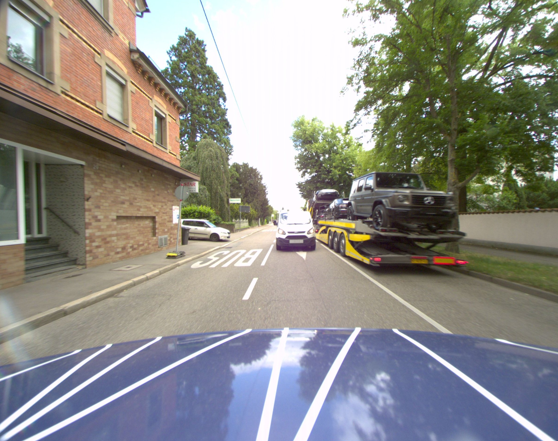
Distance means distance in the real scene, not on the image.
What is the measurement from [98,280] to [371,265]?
7489mm

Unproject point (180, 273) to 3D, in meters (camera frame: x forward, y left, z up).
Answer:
(7.28, 3.30, -1.77)

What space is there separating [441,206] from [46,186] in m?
10.3

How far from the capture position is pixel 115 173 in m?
7.48

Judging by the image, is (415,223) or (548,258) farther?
(548,258)

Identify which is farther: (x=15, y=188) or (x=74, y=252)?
(x=74, y=252)

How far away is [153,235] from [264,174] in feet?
121

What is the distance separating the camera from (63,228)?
628cm

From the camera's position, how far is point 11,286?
4734mm

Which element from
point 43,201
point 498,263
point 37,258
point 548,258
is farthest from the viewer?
point 548,258

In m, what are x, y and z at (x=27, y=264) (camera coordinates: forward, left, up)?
(5.40, 6.09, -1.06)

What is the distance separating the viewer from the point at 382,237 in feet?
17.4

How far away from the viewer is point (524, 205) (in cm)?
2241

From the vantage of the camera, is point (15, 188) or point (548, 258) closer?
point (15, 188)

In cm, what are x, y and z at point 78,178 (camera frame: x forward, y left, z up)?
(625, 564, 117)

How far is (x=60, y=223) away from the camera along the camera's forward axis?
6.29 metres

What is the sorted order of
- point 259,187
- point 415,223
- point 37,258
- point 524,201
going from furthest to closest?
point 259,187 > point 524,201 > point 37,258 > point 415,223

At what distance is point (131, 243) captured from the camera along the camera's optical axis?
839cm

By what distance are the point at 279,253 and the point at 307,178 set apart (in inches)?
966

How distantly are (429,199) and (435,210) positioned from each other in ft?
0.92

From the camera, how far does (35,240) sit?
6.15m

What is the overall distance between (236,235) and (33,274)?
54.7 feet

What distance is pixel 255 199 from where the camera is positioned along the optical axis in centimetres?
3902
